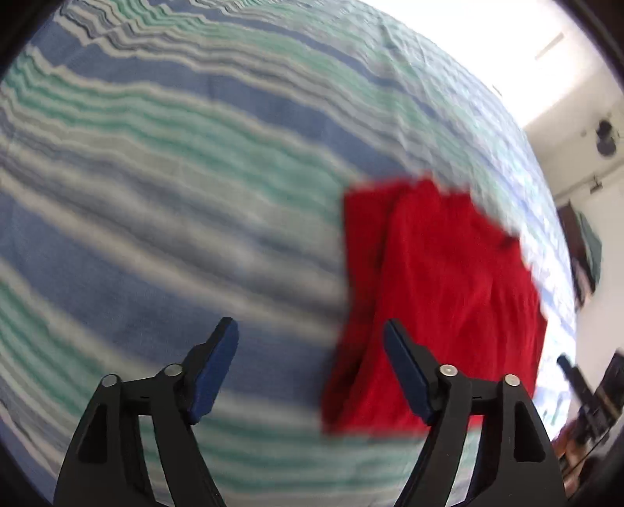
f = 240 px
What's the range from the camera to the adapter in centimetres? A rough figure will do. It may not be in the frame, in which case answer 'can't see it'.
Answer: can't see it
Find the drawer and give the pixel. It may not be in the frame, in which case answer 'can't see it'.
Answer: can't see it
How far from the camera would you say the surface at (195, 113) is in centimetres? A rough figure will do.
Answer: 15
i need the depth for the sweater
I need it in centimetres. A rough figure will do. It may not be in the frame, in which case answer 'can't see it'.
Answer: 18
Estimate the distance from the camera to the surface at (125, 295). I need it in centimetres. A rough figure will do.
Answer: 11
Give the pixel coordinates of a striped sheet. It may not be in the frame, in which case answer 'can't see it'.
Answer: (164, 203)
